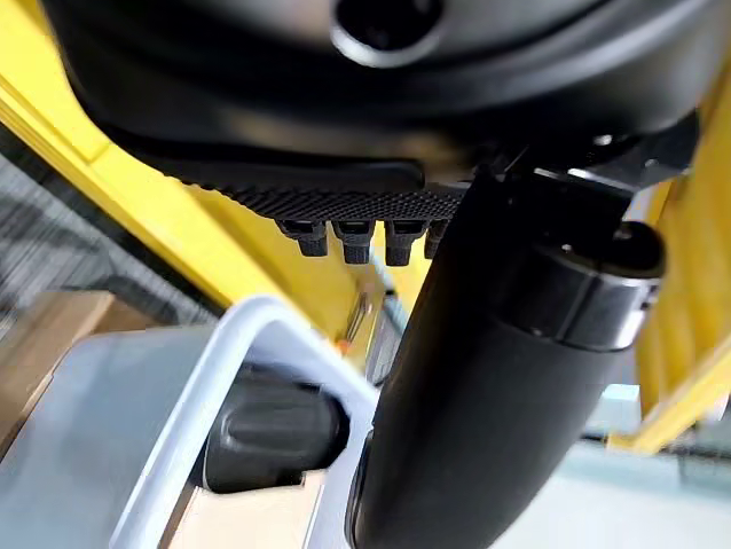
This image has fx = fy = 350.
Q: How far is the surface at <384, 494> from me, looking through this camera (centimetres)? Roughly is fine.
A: 8 centimetres.
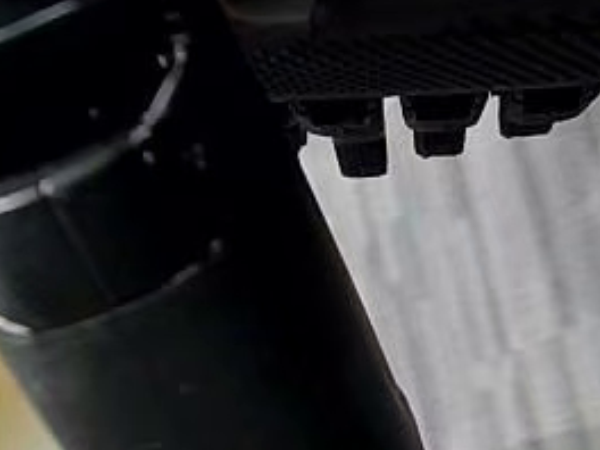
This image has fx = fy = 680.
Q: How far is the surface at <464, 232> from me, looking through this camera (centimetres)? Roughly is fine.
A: 100 centimetres.
